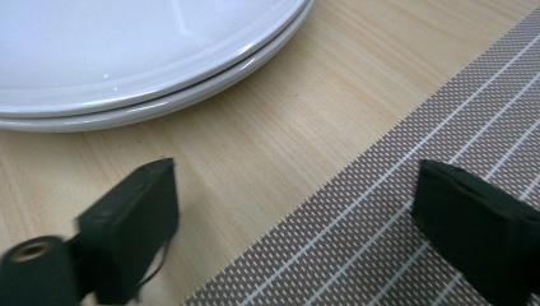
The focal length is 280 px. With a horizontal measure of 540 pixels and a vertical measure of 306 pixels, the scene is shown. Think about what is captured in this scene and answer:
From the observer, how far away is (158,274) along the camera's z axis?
0.09 meters

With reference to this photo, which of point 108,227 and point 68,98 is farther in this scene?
point 68,98

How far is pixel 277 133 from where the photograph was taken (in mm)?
116

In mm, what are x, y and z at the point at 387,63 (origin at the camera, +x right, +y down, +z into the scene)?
(59, -45, 136)

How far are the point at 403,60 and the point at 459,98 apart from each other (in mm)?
32

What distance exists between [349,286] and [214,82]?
0.08m

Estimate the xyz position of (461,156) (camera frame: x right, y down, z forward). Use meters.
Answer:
(0.078, 0.001, 0.112)

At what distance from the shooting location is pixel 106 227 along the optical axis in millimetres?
56

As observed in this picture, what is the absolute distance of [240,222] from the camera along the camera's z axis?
0.324ft

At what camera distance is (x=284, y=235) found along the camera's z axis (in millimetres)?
97

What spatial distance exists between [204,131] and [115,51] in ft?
0.21

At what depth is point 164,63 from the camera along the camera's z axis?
12.8cm

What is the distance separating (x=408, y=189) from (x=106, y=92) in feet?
0.37

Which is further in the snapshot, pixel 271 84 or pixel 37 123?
pixel 271 84

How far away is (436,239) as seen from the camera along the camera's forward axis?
0.257 feet

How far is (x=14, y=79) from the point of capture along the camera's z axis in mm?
116

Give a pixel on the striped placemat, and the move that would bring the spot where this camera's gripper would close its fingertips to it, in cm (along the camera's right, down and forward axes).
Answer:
(298, 213), offset (0.2, 1.4, -1.2)

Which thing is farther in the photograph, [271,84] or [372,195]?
[271,84]
